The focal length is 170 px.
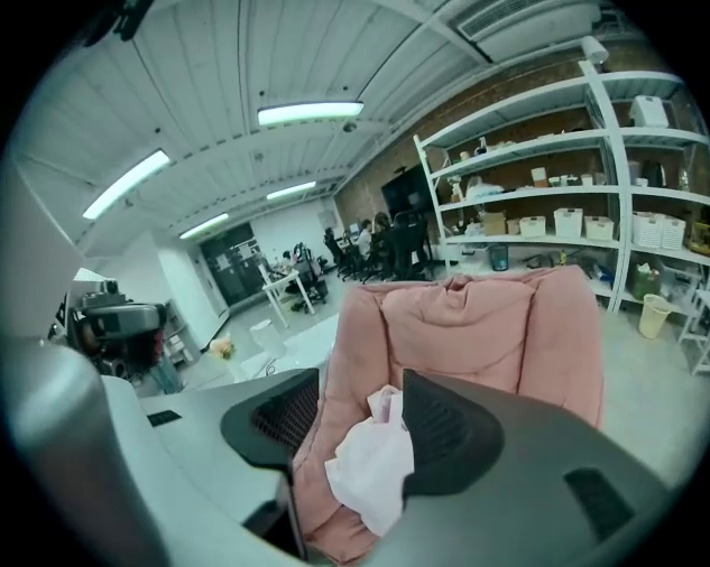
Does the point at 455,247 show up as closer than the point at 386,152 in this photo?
Yes

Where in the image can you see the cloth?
[372, 463]

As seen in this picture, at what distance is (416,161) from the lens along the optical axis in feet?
9.035

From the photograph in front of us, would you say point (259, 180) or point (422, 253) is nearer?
point (422, 253)

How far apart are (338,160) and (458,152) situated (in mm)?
3298

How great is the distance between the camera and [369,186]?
431.9 centimetres

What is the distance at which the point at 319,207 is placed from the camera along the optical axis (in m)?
6.185

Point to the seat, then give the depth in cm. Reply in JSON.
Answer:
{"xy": [479, 323], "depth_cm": 32.2}

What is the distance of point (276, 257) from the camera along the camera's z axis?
18.924 ft

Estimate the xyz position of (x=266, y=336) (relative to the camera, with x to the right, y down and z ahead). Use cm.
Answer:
(-61.6, 36.6, 107.1)

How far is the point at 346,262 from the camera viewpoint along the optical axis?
4468mm

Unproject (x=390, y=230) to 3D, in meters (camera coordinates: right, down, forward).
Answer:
(0.436, -0.652, 1.996)

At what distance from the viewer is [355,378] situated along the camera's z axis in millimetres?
433

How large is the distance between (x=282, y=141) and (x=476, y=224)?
11.250 ft

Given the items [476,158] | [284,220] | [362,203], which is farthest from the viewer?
[284,220]

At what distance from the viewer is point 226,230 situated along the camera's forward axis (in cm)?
491.6

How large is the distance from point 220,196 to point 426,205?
461.9 cm

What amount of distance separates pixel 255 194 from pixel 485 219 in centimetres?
505.9

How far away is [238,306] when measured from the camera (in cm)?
540.0
